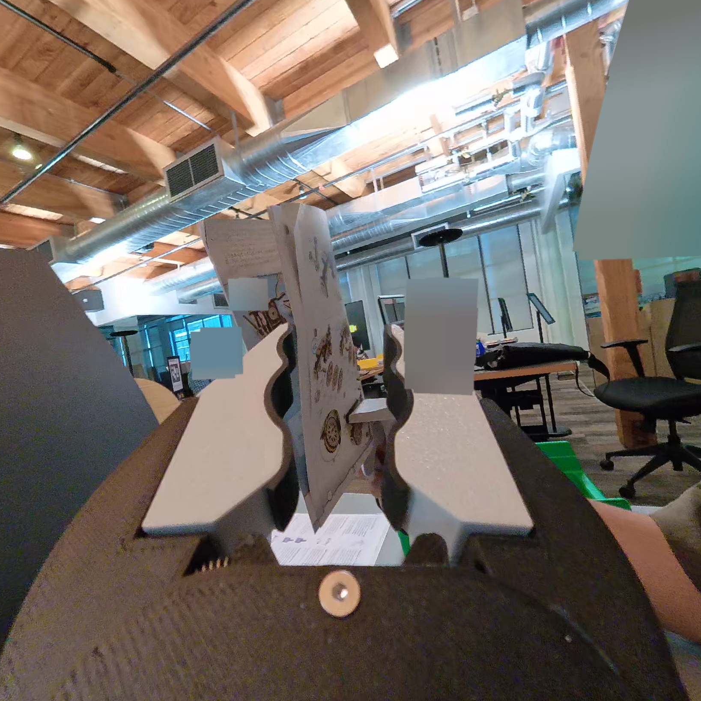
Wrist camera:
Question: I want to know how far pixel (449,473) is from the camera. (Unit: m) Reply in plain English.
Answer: Maybe 0.07m.

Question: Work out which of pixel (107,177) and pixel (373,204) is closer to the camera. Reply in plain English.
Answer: Going with pixel (107,177).

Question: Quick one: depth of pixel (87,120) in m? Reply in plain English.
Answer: The depth is 2.96m.

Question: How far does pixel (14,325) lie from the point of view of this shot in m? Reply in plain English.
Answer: 0.36m, roughly.

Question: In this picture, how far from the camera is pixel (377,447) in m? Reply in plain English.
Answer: I'd estimate 0.30m.

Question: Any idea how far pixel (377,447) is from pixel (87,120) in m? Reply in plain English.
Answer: I get 4.04m.

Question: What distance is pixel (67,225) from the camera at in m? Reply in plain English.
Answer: About 4.62m.

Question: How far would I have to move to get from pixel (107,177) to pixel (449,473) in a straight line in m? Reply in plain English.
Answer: Somewhere around 5.19m.

